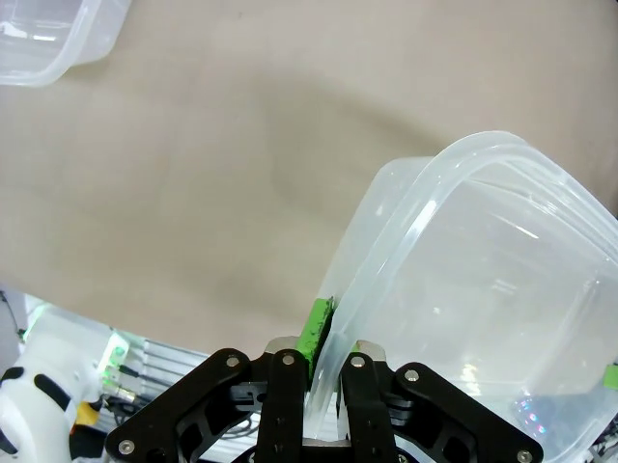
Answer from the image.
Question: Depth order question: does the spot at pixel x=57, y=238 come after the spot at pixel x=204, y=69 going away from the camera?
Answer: yes

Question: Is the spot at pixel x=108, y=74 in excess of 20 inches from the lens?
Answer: no

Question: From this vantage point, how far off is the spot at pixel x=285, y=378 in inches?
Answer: 3.9 inches

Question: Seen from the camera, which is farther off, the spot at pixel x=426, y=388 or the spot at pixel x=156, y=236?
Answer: the spot at pixel x=156, y=236

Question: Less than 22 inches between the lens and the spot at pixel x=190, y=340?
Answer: yes

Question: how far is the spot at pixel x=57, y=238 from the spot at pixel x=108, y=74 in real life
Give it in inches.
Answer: 6.8 inches

